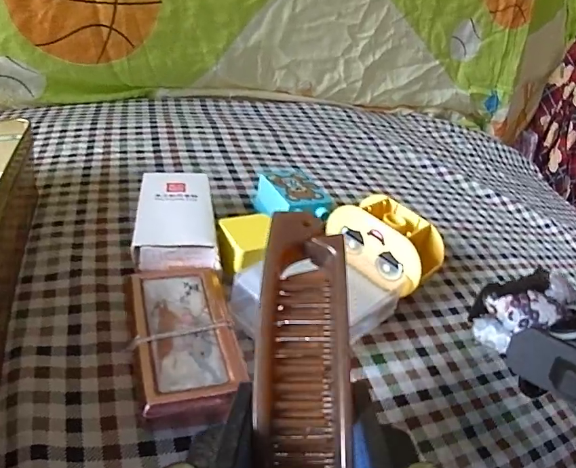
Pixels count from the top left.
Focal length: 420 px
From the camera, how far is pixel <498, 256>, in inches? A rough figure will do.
Close to 12 in.
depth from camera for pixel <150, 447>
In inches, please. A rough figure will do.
Approximately 5 in.
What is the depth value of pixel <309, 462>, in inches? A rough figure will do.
4 in or so.
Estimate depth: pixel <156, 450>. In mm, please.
Approximately 128 mm.
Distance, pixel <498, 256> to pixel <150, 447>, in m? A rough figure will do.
It comes to 0.28 m.
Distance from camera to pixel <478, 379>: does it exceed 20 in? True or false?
false
